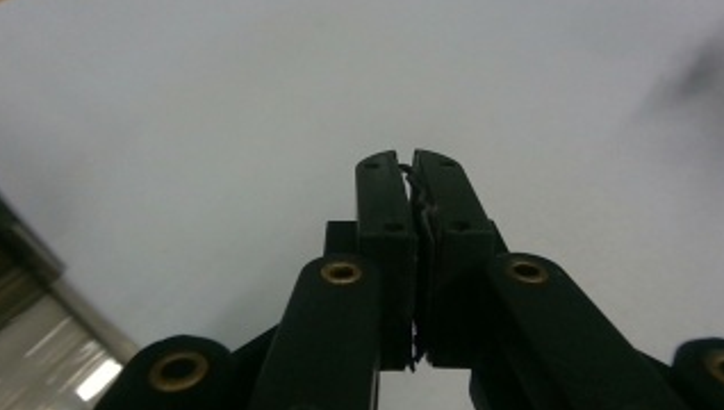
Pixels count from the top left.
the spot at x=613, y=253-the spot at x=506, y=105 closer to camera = the spot at x=613, y=253
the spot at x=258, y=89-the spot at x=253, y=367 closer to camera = the spot at x=253, y=367
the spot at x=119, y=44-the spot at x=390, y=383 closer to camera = the spot at x=390, y=383
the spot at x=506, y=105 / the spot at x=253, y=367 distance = 241 mm
